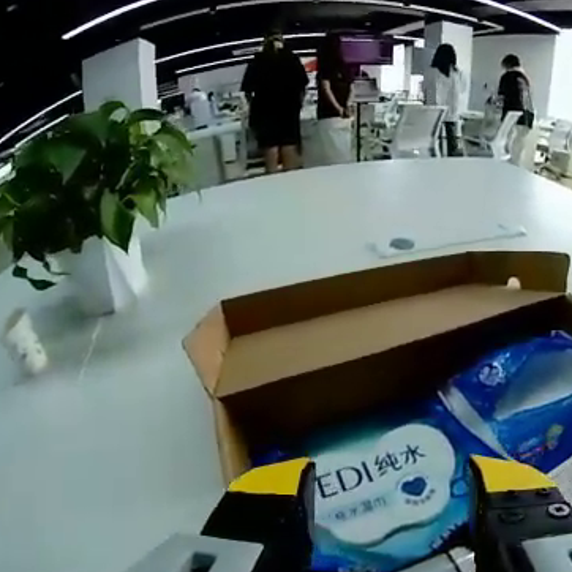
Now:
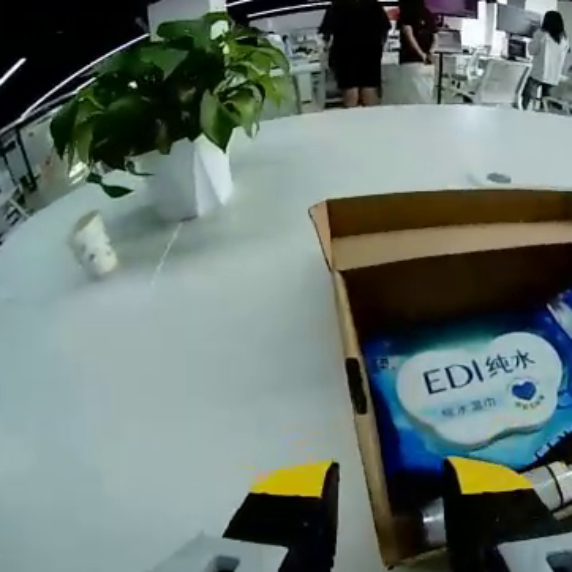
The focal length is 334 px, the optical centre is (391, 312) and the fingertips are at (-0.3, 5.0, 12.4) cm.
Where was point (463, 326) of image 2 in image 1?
[354, 424]
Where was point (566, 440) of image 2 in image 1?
[457, 532]
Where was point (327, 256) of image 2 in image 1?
[207, 383]
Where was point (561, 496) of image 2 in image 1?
out of view
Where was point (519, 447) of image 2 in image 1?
[414, 541]
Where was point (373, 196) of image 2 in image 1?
[265, 292]
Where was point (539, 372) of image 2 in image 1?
[429, 465]
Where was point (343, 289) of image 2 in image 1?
[223, 416]
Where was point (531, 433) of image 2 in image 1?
[427, 526]
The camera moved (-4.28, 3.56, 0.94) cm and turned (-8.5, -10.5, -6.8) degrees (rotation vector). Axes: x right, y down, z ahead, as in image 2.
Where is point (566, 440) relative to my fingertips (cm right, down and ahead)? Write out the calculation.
Same point in image 1: (457, 532)
Lens distortion: too large to triangulate
Depth ≈ 16.7 cm
Right of the camera ≈ 10.3 cm
Down from the camera ≈ 7.5 cm
Offset = (right, down, depth) - fingertips = (10.3, 7.5, 16.7) - (-0.3, 5.0, 12.4) = (10.6, 2.5, 4.3) cm
Between the fingers? no
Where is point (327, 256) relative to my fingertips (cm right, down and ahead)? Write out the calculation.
Same point in image 1: (207, 383)
Lens distortion: too large to triangulate
Depth ≈ 18.8 cm
Right of the camera = (x - centre x) * depth / focal length = (327 - 391) * 18.8 / 334 = -3.6 cm
Down from the camera = (y - centre y) * depth / focal length = (256 - 312) * 18.8 / 334 = -3.2 cm
Offset = (right, down, depth) - fingertips = (-3.6, -3.2, 18.8) - (-0.3, 5.0, 12.4) = (-3.3, -8.2, 6.4) cm
Between the fingers? no
